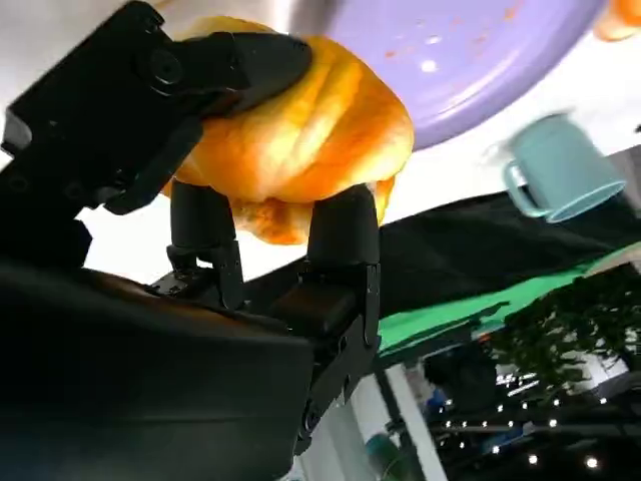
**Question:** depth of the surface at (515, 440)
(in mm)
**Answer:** 4864 millimetres.

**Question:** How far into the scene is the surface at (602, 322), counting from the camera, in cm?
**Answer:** 355.7 centimetres.

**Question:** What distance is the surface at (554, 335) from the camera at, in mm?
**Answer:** 3638 millimetres.

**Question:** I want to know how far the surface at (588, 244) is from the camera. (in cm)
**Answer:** 82.9 centimetres.

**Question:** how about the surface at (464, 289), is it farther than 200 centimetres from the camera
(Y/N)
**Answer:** N.

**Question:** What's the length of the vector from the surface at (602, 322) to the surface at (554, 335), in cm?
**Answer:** 42.7 centimetres.

